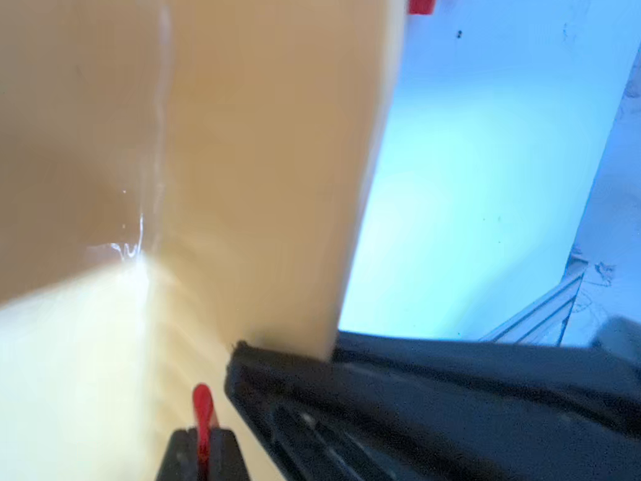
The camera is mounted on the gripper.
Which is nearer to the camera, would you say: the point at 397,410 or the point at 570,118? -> The point at 397,410.
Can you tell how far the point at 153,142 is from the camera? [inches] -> 4.7 inches.
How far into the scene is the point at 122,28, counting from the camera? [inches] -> 4.0 inches.
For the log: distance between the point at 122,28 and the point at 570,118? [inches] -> 15.3 inches.
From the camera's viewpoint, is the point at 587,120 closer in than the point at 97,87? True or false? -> False.
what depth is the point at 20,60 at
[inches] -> 3.4 inches.
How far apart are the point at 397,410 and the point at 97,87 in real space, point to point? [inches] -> 4.0 inches.
